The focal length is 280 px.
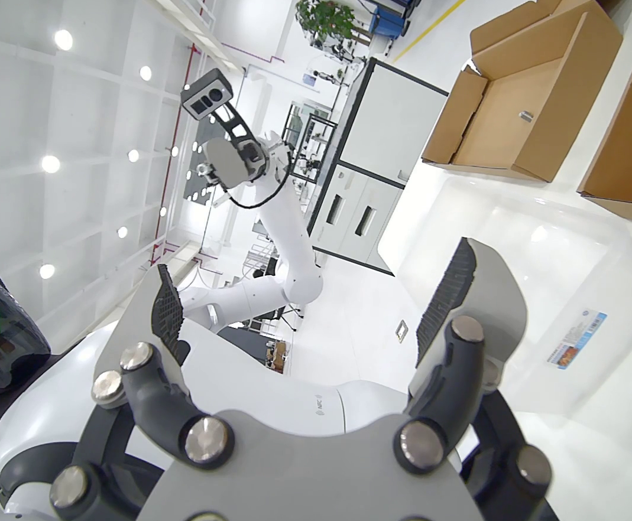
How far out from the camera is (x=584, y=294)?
0.710 ft

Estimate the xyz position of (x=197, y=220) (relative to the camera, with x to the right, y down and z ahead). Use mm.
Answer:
(-2601, -838, 6064)

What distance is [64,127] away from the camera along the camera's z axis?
319.8 centimetres

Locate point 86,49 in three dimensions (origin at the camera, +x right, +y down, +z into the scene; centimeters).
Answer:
(-271.8, -248.1, 307.0)

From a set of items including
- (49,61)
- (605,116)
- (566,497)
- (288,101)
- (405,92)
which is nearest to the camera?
(566,497)

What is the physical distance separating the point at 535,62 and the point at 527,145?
9.54 inches

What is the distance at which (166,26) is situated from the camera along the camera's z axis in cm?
407.9

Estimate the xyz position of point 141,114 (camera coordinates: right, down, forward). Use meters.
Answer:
(-2.785, -2.294, 4.324)

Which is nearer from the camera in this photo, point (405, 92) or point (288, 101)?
point (405, 92)

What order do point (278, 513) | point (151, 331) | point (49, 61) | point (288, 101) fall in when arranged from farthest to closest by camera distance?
point (288, 101)
point (49, 61)
point (151, 331)
point (278, 513)

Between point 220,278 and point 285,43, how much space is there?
4806 millimetres

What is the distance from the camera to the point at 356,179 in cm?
105.8

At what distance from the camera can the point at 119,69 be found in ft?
11.852

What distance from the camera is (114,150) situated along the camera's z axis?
4.102 meters

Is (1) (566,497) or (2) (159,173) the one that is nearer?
(1) (566,497)

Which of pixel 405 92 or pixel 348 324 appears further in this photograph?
pixel 348 324

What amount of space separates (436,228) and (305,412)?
0.385 metres

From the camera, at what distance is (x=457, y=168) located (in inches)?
21.65

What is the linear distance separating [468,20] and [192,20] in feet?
12.375

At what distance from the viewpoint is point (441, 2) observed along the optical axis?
10.037 feet

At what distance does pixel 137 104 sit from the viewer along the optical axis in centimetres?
416.6

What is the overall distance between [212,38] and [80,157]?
2786 millimetres

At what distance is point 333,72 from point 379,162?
495.9 centimetres
